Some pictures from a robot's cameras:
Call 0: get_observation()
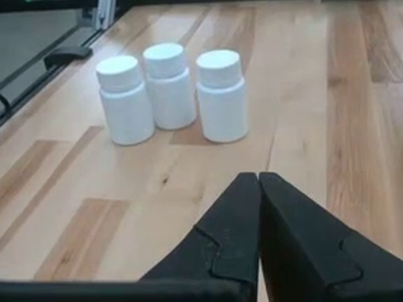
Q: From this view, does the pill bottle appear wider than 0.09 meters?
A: No.
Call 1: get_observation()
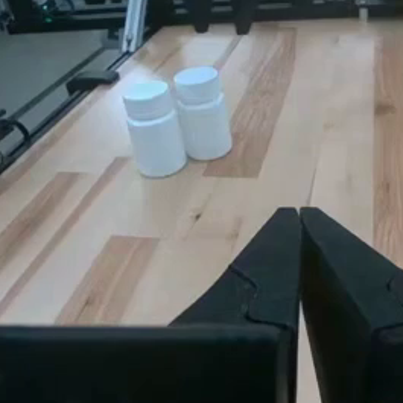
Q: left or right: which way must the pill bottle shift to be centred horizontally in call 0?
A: Right.
